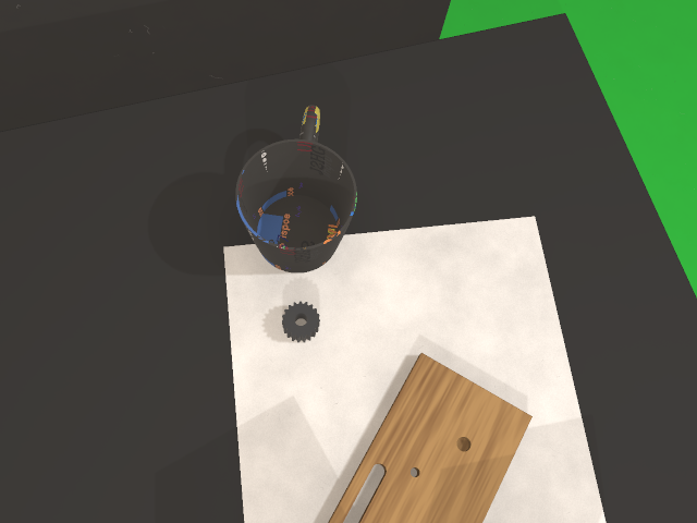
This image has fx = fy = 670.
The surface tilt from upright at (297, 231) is 90 degrees.
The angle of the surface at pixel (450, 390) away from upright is 90 degrees.
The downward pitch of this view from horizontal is 71 degrees.
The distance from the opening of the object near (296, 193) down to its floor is 0.07m.
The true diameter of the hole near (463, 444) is 0.01m.
